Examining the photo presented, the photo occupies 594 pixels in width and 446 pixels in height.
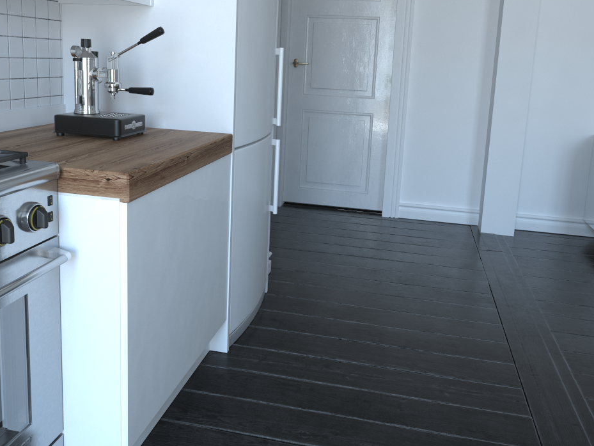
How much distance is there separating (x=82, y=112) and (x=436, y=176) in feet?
9.58

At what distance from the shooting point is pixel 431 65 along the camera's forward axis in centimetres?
397

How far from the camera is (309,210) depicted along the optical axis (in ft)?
14.4

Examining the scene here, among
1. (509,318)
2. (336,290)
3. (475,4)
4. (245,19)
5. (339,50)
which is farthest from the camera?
(339,50)

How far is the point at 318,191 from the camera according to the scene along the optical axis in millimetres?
4463

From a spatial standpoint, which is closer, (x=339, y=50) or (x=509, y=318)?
(x=509, y=318)

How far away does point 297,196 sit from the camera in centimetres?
451

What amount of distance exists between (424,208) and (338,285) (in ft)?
4.94

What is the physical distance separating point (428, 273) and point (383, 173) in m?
1.26

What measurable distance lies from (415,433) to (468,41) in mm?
2897

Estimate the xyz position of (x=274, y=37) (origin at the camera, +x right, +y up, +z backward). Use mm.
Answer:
(-101, 836, -2465)

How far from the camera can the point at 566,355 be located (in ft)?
7.97

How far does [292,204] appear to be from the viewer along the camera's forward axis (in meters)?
4.64

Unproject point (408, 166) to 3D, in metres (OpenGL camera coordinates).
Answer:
(0.84, 0.43, -4.20)

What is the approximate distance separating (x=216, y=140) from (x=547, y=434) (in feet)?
4.76

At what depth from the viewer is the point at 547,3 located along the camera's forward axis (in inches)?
146

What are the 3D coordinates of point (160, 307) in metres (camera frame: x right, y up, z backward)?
(-0.38, -0.23, -1.63)

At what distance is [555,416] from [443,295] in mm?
991

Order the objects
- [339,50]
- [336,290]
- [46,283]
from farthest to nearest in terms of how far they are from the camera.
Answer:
[339,50], [336,290], [46,283]

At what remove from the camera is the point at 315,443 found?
6.01 feet

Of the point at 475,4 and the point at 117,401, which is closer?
the point at 117,401

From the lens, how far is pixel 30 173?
49.3 inches

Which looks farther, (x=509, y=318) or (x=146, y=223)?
(x=509, y=318)
